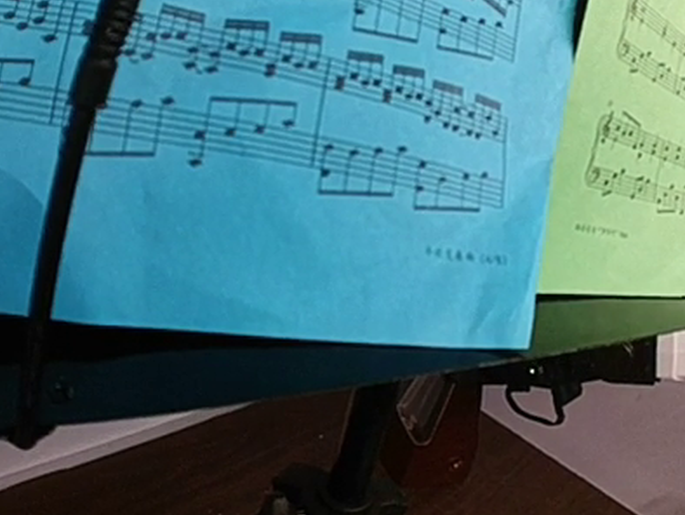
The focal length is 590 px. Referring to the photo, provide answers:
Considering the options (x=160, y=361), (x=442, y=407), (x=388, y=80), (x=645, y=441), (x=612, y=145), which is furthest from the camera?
(x=645, y=441)

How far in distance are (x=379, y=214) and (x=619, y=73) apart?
0.338ft

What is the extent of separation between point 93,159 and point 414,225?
7.3cm

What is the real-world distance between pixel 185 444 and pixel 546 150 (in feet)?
2.078

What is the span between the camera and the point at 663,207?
20.2 centimetres

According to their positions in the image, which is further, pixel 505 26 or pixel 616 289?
pixel 616 289

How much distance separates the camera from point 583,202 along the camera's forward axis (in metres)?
0.178

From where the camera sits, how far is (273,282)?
0.122m

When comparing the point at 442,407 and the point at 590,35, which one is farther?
the point at 442,407

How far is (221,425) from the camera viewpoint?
28.55 inches

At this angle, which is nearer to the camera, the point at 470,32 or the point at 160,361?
the point at 160,361

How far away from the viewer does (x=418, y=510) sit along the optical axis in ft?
2.139

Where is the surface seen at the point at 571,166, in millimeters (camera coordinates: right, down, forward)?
(70, -29, 170)

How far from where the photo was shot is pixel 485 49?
0.142 m

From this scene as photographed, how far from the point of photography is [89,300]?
4.15 inches

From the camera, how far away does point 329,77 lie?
0.123 metres

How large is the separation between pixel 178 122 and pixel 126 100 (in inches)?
0.45

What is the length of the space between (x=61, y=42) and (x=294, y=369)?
0.080m

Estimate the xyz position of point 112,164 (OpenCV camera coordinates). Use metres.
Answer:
(-0.044, -0.018, 0.106)

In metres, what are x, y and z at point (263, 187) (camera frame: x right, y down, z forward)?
(-0.016, -0.015, 0.120)

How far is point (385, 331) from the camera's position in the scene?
0.426ft

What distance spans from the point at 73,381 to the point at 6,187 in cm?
3.8

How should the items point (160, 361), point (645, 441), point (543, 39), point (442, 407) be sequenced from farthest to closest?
point (645, 441) > point (442, 407) > point (543, 39) > point (160, 361)
